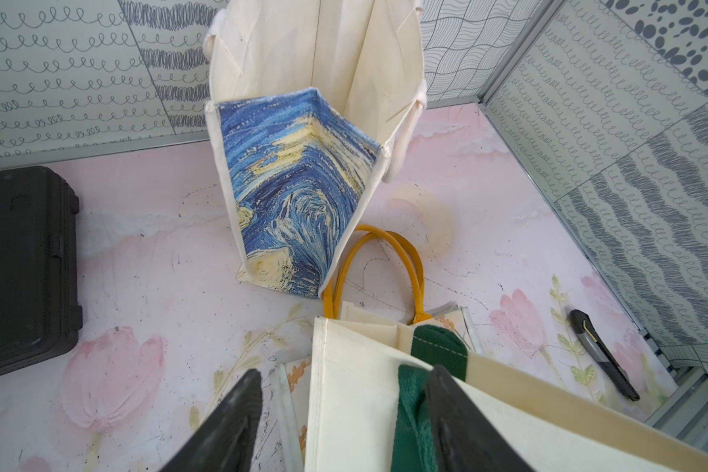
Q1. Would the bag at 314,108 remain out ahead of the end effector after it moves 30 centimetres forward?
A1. no

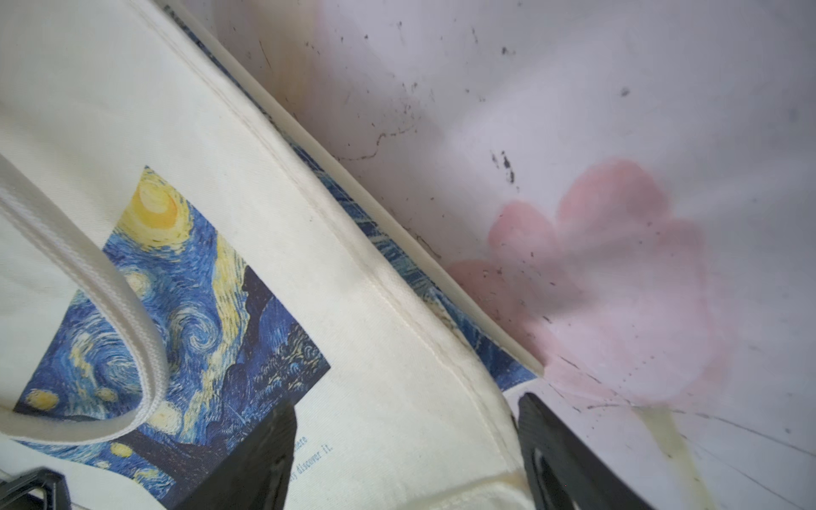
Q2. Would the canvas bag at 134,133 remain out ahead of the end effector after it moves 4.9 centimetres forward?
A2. yes

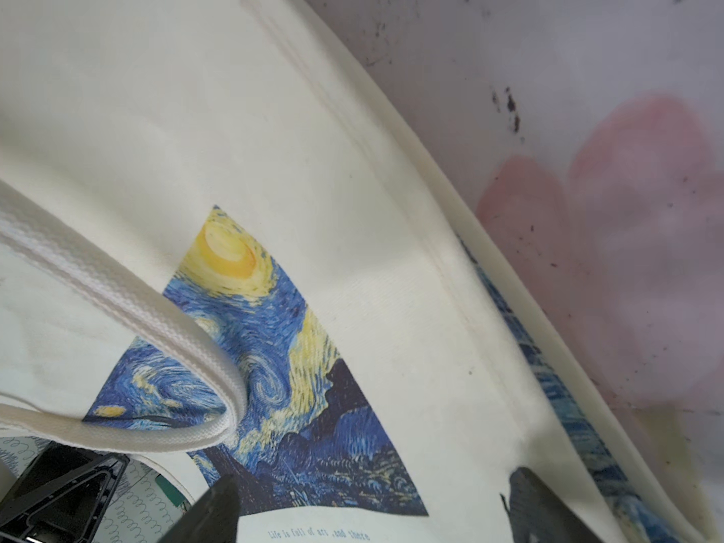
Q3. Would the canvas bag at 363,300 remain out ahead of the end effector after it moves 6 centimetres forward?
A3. no

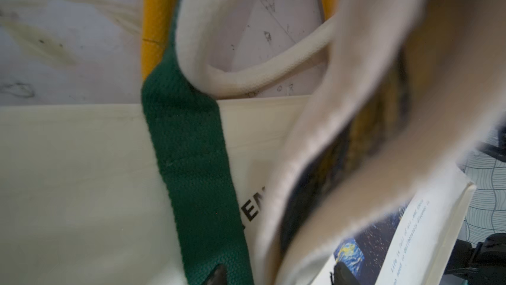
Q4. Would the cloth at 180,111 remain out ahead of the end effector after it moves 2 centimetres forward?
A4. yes

